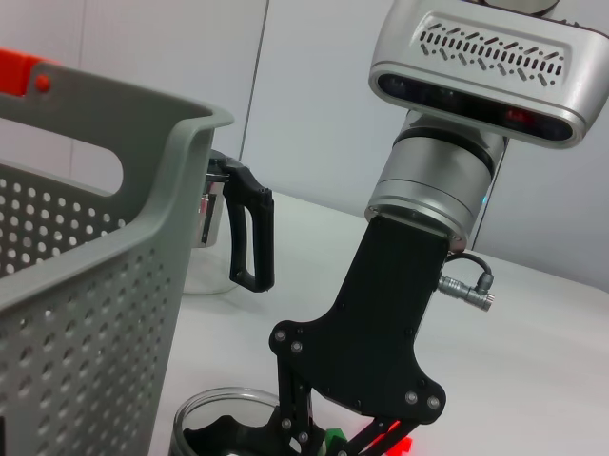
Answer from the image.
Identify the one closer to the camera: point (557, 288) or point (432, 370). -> point (432, 370)
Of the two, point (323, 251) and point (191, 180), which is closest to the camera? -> point (191, 180)
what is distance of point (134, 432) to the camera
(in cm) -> 28.3 centimetres
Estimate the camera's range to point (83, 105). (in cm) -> 31.6 centimetres
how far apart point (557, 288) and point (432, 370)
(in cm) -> 35.5 centimetres
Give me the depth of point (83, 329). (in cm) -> 20.1 centimetres
